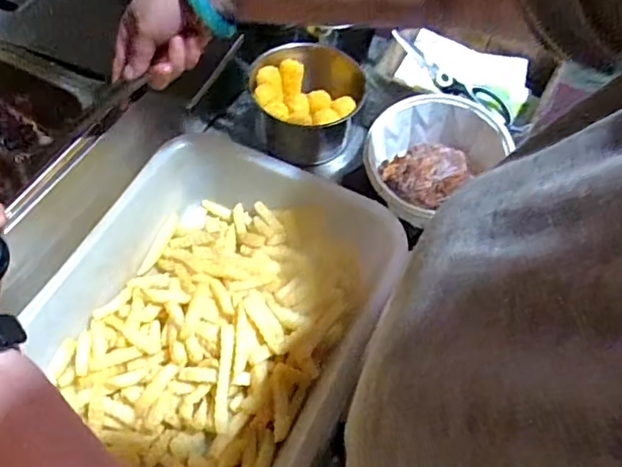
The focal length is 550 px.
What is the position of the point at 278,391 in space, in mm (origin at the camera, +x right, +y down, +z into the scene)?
(-32, 152, 529)

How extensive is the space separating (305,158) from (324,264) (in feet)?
0.658

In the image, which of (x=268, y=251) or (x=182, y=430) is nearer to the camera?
(x=182, y=430)

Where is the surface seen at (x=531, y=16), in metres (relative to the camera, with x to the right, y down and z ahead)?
(0.128, -0.126, 0.332)

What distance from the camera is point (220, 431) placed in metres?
0.505

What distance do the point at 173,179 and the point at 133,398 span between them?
0.798 ft

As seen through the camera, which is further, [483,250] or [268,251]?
[268,251]

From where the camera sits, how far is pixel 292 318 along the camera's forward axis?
55.2 centimetres

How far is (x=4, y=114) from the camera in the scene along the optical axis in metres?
0.639

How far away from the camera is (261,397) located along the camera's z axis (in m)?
0.523

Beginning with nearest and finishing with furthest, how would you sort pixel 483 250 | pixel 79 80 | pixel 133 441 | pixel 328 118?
pixel 483 250 → pixel 133 441 → pixel 79 80 → pixel 328 118

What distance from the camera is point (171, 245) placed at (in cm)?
63.2

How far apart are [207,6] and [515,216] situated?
0.312 meters

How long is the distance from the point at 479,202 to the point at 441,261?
38 mm

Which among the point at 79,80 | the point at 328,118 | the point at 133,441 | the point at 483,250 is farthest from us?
the point at 328,118

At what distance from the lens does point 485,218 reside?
289 millimetres

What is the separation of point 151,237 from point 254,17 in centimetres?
29.0

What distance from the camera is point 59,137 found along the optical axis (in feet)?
2.075

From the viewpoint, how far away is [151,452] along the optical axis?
50.6 centimetres

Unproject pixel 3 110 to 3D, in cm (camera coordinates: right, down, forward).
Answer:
(-36.6, -14.6, 63.6)

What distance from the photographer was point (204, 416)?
1.712 ft

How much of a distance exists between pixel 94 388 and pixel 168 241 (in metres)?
0.189

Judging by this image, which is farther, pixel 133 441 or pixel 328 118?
pixel 328 118
